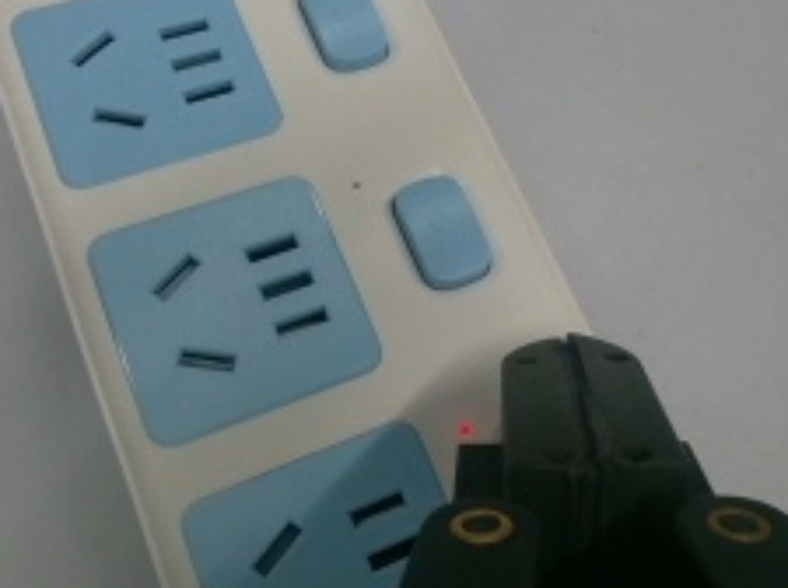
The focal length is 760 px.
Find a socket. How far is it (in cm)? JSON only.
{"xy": [239, 320], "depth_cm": 11.3}
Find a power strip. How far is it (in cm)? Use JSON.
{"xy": [309, 274], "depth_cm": 11.7}
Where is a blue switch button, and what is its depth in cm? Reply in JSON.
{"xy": [337, 5], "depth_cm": 13.0}
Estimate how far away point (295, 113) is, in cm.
12.4
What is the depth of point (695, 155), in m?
0.167
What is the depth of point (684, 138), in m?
0.168
